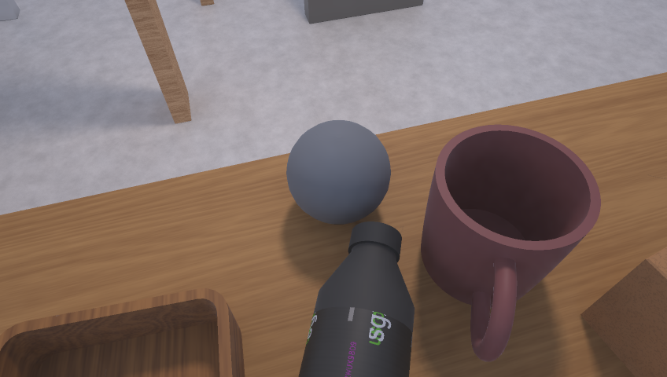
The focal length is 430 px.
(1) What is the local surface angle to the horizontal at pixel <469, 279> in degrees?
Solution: about 87°
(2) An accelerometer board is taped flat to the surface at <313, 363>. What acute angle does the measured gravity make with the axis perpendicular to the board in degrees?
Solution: about 47°
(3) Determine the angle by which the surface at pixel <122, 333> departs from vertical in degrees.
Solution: about 0°
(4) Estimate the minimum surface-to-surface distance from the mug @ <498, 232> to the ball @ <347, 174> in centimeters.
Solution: about 2.6 cm
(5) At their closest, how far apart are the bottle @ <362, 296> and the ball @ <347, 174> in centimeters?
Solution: about 0.8 cm
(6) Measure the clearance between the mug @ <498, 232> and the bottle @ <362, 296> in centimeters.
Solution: about 1.4 cm
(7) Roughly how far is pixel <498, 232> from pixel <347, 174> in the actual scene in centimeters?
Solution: about 11.3 cm
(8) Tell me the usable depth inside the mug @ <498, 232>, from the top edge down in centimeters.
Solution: about 7.1 cm
